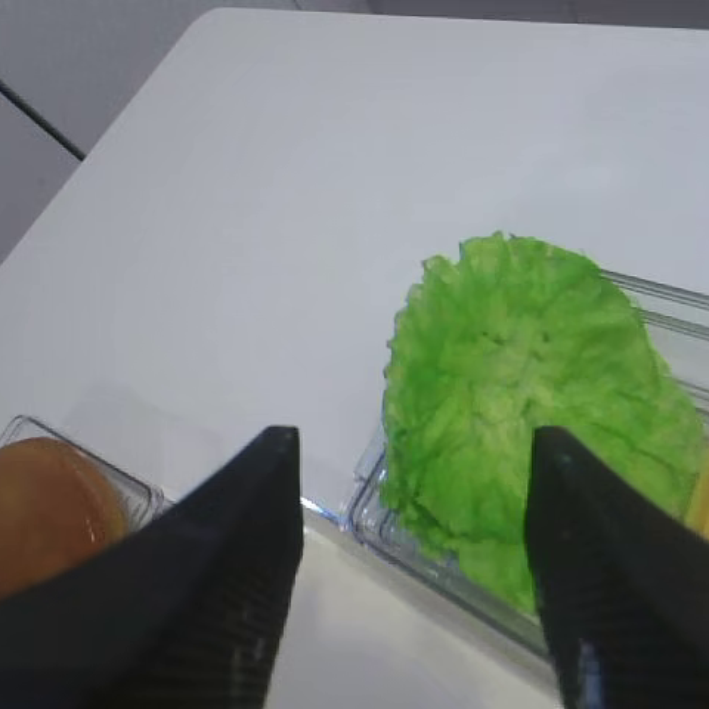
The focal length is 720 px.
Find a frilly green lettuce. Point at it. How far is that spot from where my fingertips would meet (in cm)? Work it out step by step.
Where the fingertips would meet: pixel (413, 479), depth: about 12.2 cm
Frilly green lettuce: pixel (529, 384), depth: about 28.4 cm
Forward = object depth - fingertip depth = 28.4 - 12.2 = 16.2 cm
Right of the fingertips: about 4.5 cm
Down from the fingertips: about -0.4 cm
Straight-line distance = sqrt(forward^2 + right^2 + down^2) = sqrt(16.2^2 + 4.5^2 + (-0.4)^2) = 16.8 cm
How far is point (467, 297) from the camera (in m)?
0.273
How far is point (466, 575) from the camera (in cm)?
26.0
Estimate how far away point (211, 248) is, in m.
0.504
